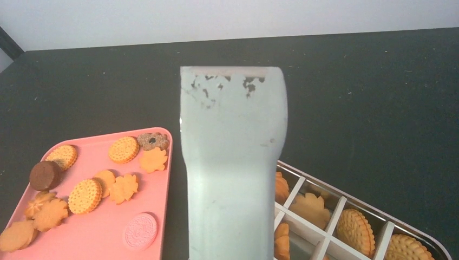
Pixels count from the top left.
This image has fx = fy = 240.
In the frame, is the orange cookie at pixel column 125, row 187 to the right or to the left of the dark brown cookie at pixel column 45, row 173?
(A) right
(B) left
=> A
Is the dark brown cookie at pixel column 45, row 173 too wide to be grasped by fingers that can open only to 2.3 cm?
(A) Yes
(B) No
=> A
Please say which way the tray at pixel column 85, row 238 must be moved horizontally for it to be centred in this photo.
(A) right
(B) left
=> A
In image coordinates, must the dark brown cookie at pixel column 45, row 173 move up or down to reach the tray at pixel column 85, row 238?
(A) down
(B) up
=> A
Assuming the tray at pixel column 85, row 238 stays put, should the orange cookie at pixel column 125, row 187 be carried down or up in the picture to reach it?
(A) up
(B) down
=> B
